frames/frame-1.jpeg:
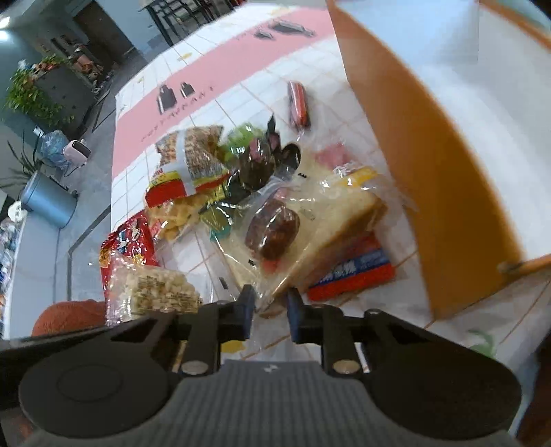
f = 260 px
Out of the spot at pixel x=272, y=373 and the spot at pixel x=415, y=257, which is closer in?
Comparing how far the spot at pixel x=272, y=373 and the spot at pixel x=415, y=257 are from the camera, the nearer is the spot at pixel x=272, y=373.
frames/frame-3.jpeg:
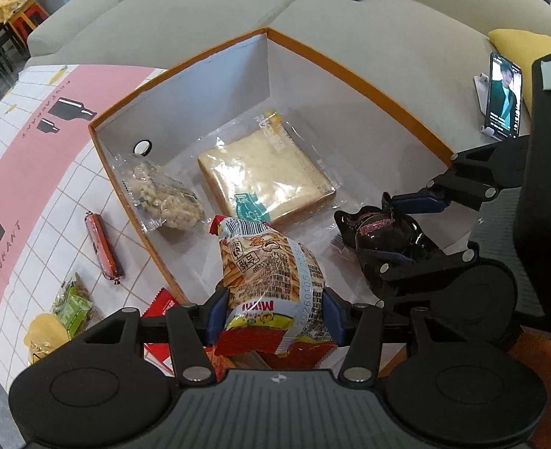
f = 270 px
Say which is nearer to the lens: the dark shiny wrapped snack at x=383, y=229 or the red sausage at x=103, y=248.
Between the dark shiny wrapped snack at x=383, y=229 and the red sausage at x=103, y=248, the lens is nearest to the dark shiny wrapped snack.
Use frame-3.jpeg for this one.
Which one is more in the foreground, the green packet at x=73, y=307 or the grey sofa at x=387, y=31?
In the comparison between the green packet at x=73, y=307 and the grey sofa at x=387, y=31, the closer to the camera is the green packet.
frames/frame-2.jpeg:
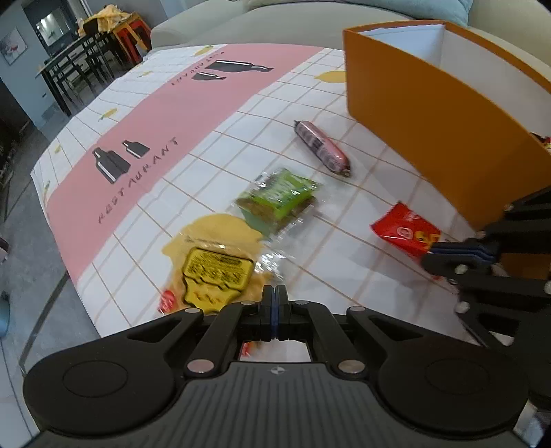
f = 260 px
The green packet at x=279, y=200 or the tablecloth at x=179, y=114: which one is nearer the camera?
Between the green packet at x=279, y=200 and the tablecloth at x=179, y=114, the one that comes first in depth is the green packet.
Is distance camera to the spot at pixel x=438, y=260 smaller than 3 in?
no
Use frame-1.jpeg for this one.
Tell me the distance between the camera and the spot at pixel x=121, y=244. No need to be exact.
The spot at pixel x=121, y=244 lies at roughly 10 in from the camera.
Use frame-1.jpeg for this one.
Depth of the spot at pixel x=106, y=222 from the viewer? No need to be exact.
The spot at pixel x=106, y=222 sits 43 in from the camera.
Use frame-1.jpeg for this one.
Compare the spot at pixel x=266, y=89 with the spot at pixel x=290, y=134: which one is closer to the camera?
Between the spot at pixel x=266, y=89 and the spot at pixel x=290, y=134, the lens is nearest to the spot at pixel x=290, y=134.
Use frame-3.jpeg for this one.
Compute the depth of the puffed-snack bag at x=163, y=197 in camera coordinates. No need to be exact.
The puffed-snack bag at x=163, y=197 sits 9 in from the camera.
